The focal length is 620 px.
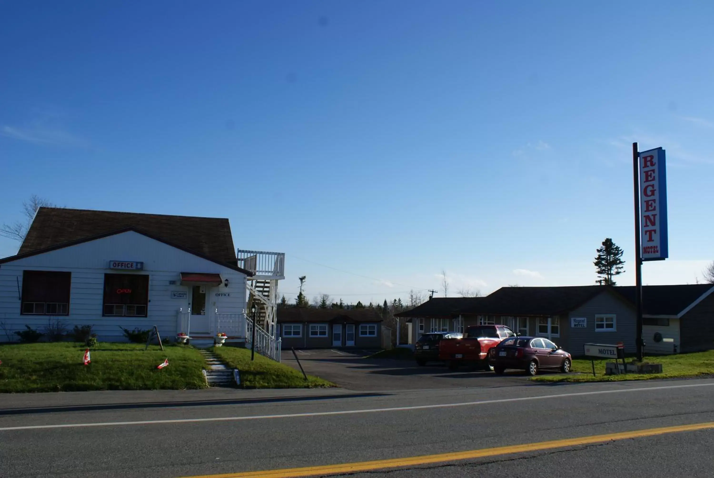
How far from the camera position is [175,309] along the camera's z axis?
23.6 metres

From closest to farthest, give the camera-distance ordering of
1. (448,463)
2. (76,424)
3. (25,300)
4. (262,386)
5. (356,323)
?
1. (448,463)
2. (76,424)
3. (262,386)
4. (25,300)
5. (356,323)

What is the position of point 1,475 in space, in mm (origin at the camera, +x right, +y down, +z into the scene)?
(-3514, 2339, 6098)

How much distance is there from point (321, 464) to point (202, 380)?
33.1 feet

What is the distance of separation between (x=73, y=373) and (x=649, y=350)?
3226 cm

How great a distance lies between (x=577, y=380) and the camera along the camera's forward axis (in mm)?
17734

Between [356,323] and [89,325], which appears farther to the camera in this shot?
[356,323]

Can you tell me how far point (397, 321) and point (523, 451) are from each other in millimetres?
48267

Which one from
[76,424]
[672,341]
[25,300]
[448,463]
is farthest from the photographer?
[672,341]

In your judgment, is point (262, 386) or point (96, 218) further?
point (96, 218)

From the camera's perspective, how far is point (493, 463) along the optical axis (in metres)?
6.76

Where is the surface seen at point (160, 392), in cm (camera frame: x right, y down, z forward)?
(-454, 356, 1426)

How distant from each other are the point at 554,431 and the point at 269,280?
2001 cm

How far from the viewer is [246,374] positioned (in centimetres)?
1658

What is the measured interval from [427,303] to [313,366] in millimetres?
26383

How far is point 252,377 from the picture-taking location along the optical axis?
16375 millimetres

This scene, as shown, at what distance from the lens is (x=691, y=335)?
3547 centimetres

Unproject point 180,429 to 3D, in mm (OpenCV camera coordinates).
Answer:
(-2464, 2653, 8594)

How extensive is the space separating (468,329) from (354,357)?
597 inches

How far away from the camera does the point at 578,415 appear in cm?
1002

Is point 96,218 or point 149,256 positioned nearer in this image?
point 149,256

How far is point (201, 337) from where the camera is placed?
920 inches

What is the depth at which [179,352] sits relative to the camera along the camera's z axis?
751 inches
